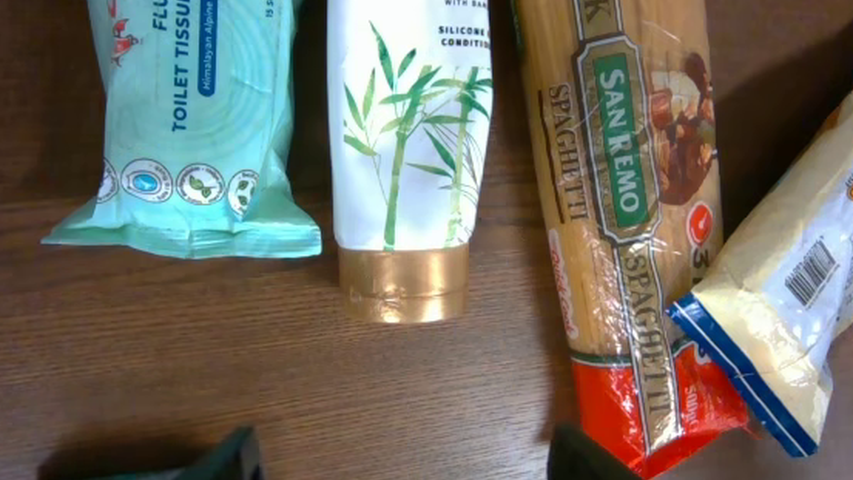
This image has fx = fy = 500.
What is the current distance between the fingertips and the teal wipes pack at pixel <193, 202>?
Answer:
~10.5 cm.
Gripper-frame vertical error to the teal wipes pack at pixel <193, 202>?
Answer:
Up: 2.4 cm.
